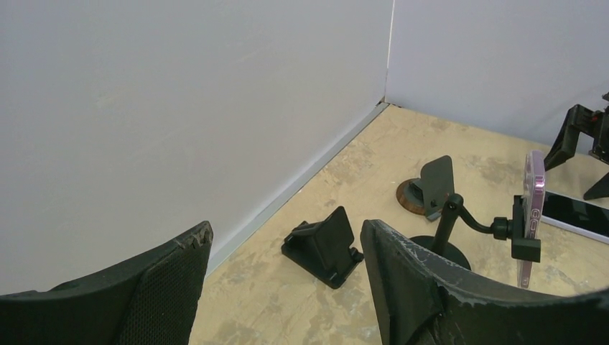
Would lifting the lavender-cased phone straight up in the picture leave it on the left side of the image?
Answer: No.
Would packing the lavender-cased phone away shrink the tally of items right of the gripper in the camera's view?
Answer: Yes.
